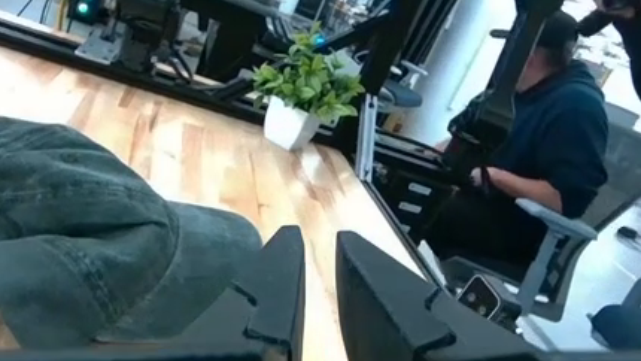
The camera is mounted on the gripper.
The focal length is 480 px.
<question>When you look at this picture and think about how far things are from the camera, which would you say is nearer, the spot at pixel (327,205) or the spot at pixel (35,237)?</question>
<answer>The nearer one is the spot at pixel (35,237).</answer>
<question>If I'm looking through this camera, how far away is the spot at pixel (207,214)? I need it in metres.</question>
<answer>Roughly 0.401 m.</answer>
<question>The spot at pixel (173,322) — depth? I need it in metres.</question>
<answer>It's roughly 0.324 m from the lens.</answer>
<question>farther from camera: the spot at pixel (91,0) than the spot at pixel (121,275)? Yes or no?</question>
<answer>yes</answer>
<question>Say the depth of the spot at pixel (45,264). I need it in metres.</question>
<answer>I'd estimate 0.275 m.</answer>
<question>how far the spot at pixel (207,214) from the spot at pixel (91,0)
I need it in metres.</question>
<answer>It comes to 0.759 m.</answer>
